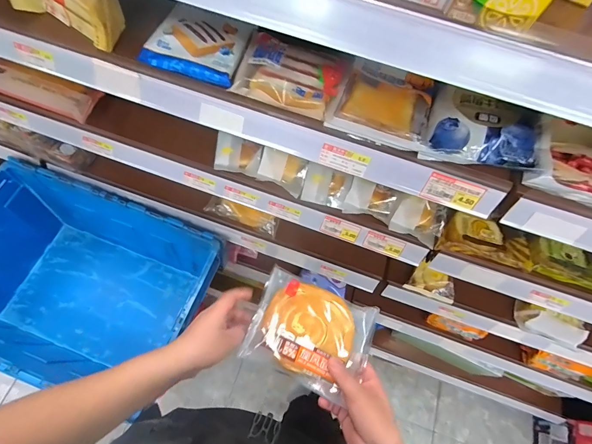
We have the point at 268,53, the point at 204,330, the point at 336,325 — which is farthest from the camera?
the point at 336,325

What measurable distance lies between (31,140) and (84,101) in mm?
293

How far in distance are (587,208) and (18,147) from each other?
1.13m

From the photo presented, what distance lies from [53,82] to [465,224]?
800mm

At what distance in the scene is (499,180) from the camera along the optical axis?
44.7cm

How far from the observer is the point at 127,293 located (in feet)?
3.30

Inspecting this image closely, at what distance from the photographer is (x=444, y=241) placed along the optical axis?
61.4cm

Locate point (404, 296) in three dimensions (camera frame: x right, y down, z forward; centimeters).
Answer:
(26.3, 18.1, 85.8)

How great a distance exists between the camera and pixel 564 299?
2.091 ft

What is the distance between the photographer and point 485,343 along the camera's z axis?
106.5 centimetres

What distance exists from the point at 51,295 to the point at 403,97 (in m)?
1.12

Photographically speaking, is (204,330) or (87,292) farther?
(87,292)

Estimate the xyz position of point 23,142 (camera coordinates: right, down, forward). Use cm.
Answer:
(-66.4, -19.3, 77.4)

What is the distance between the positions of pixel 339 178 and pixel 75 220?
0.91 metres

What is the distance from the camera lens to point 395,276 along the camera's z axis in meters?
0.83

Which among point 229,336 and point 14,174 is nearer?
point 229,336

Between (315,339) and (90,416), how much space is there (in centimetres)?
31.0

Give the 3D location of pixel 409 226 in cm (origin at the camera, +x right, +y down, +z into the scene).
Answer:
(19.5, 0.9, 61.1)

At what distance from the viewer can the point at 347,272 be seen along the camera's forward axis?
2.798ft

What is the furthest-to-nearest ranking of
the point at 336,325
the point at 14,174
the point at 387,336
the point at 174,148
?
the point at 387,336, the point at 14,174, the point at 174,148, the point at 336,325

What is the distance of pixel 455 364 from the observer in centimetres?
133.2

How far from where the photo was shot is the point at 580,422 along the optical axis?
52.35 inches

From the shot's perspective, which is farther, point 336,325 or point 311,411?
point 311,411
